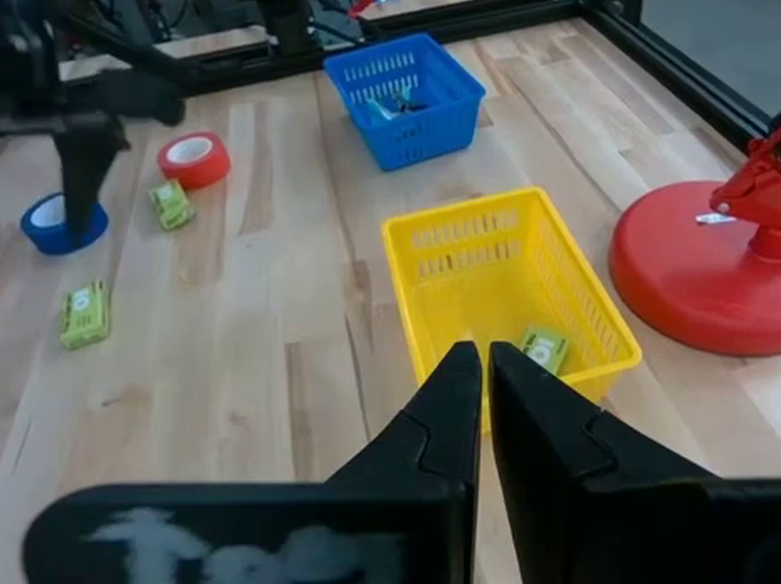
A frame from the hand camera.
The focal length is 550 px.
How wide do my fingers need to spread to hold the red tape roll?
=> 5.7 cm
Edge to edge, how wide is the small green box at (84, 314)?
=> 3.4 cm
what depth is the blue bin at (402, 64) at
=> 55.3 cm
